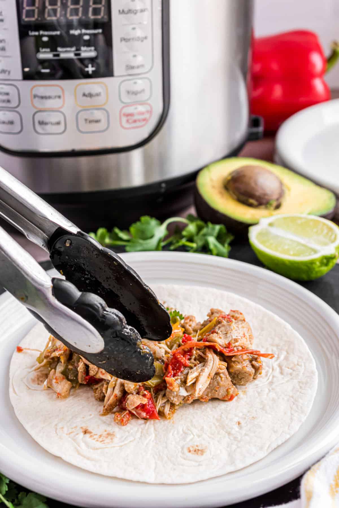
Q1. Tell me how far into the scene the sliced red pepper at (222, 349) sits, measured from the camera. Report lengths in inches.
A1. 19.1 inches.

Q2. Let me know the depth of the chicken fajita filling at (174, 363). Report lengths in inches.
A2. 19.0 inches.

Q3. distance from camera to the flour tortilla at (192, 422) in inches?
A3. 18.4 inches.

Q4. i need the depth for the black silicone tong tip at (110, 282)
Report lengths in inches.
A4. 18.5 inches.

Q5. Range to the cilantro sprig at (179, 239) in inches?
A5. 25.8 inches.

